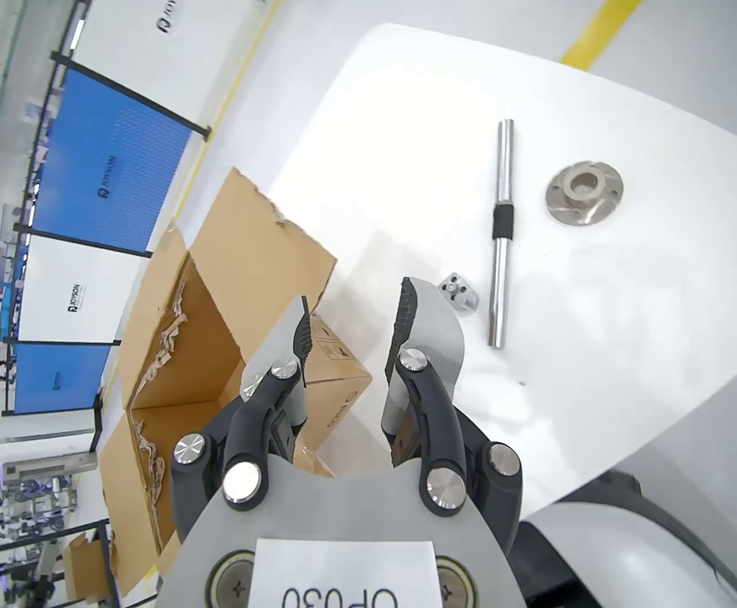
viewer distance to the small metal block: 0.286 m
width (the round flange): 0.058 m
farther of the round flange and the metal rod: the metal rod
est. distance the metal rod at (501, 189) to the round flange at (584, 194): 0.071 m
